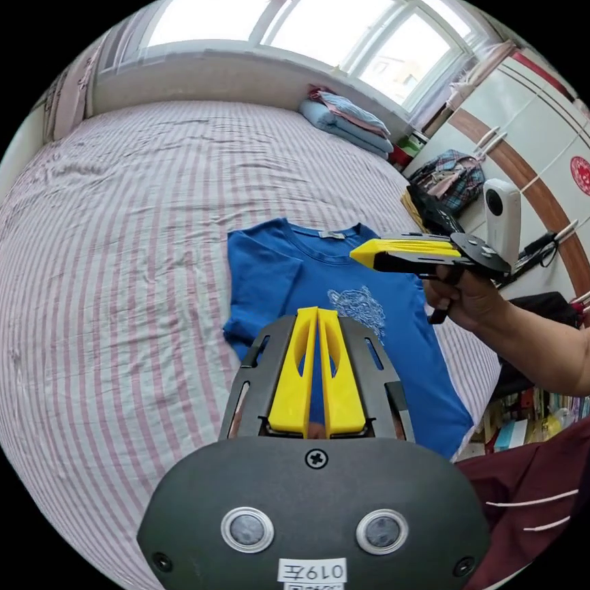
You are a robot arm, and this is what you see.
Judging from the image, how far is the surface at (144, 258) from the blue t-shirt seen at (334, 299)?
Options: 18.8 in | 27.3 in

18.8 in

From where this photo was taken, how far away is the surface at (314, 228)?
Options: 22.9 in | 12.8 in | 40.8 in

22.9 in

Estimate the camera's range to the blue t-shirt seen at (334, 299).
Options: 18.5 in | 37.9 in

18.5 in

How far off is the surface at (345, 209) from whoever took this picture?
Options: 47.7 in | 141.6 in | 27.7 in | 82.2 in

27.7 in

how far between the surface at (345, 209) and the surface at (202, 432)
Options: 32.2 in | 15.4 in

32.2 in

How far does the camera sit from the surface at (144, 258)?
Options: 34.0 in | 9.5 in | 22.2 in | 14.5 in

14.5 in

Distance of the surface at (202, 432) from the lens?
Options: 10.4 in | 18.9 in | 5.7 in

10.4 in

